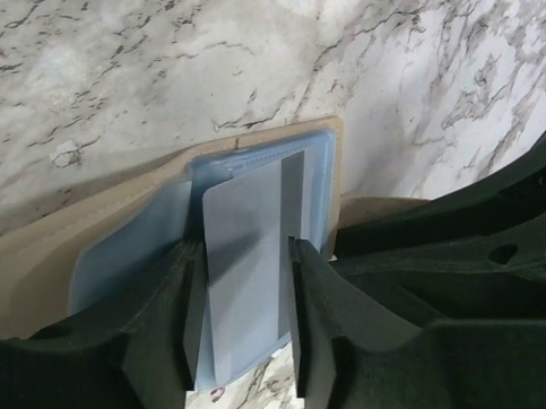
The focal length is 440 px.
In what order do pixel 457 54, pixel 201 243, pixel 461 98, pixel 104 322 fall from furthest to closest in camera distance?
pixel 461 98 → pixel 457 54 → pixel 201 243 → pixel 104 322

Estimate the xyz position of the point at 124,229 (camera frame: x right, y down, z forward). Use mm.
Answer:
(-44, 7, 130)

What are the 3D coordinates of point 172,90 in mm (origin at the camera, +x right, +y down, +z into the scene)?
(-30, -34, 130)

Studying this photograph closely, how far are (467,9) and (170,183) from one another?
0.646 feet

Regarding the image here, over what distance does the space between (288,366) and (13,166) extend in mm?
173

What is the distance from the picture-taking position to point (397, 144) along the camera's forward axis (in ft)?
0.76

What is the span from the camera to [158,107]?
5.07 inches

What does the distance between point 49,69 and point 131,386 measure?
77 mm

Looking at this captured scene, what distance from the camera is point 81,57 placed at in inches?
4.29

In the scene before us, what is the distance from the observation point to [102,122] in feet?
0.39

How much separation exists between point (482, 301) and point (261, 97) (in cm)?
11.0

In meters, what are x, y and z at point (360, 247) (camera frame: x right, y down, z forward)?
(0.041, 0.020, 0.208)

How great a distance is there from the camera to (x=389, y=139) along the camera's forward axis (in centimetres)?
22.6

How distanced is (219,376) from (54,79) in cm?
12.6

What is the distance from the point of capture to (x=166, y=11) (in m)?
0.12

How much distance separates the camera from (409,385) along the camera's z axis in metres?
0.04

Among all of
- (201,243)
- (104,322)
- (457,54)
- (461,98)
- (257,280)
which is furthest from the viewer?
(461,98)

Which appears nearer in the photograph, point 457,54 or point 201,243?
point 201,243

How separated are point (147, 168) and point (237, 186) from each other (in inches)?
1.22

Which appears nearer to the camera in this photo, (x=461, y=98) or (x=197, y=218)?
(x=197, y=218)

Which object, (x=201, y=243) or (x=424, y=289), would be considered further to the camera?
(x=424, y=289)

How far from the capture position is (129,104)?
0.12 m

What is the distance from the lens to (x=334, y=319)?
0.08 m
